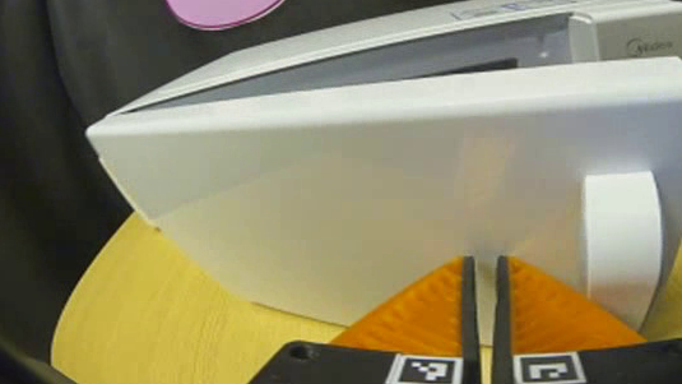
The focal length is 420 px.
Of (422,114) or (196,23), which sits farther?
(196,23)

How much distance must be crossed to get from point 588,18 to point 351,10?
47.0 centimetres

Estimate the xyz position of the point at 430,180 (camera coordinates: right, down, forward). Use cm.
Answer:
(3.0, -0.4, 13.6)

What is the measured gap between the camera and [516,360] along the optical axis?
2.98 inches

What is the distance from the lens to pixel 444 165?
0.128 m

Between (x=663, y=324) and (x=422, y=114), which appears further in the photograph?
(x=663, y=324)

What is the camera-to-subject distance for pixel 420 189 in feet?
0.463

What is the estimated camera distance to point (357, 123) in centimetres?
12.9

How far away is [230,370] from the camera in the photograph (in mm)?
322

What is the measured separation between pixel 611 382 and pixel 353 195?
11.6cm

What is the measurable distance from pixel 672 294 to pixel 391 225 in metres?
0.227

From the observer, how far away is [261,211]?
0.196m

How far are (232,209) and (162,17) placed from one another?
0.592 meters

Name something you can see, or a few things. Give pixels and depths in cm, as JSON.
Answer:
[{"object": "white microwave", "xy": [434, 184], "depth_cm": 13.7}]

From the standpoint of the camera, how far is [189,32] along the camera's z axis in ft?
2.053

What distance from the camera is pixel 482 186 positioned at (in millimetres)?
129

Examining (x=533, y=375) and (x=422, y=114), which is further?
(x=422, y=114)

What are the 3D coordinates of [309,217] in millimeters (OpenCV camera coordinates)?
(-15, 13, 183)
